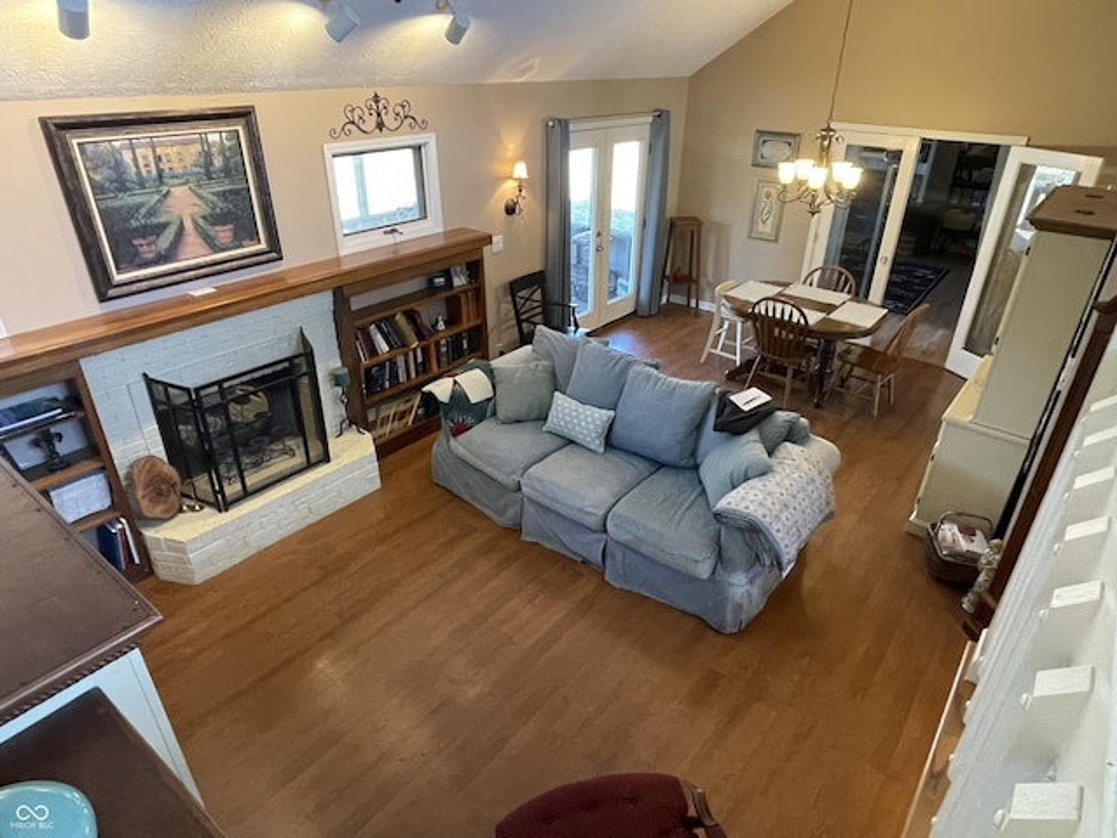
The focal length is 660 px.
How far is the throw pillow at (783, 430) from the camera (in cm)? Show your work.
Edge pixels: (760, 438), (809, 421)
True size ≈ 27.3 cm
Size in pixels = √((809 − 760)² + (438 − 421)²) = 52 px
Depth = focal length × true size / size in pixels = 660 × 27.3 / 52 = 346.5 cm
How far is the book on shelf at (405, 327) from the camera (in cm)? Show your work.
Edge pixels: (396, 312), (413, 345)
True size ≈ 26.1 cm
Size in pixels = √((413 − 396)² + (345 − 312)²) = 37 px
Depth = focal length × true size / size in pixels = 660 × 26.1 / 37 = 465.6 cm
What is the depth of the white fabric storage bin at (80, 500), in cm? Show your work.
Edge pixels: (54, 508), (109, 486)
True size ≈ 30.0 cm
Size in pixels = √((109 − 54)² + (508 − 486)²) = 59 px
Depth = focal length × true size / size in pixels = 660 × 30.0 / 59 = 335.6 cm
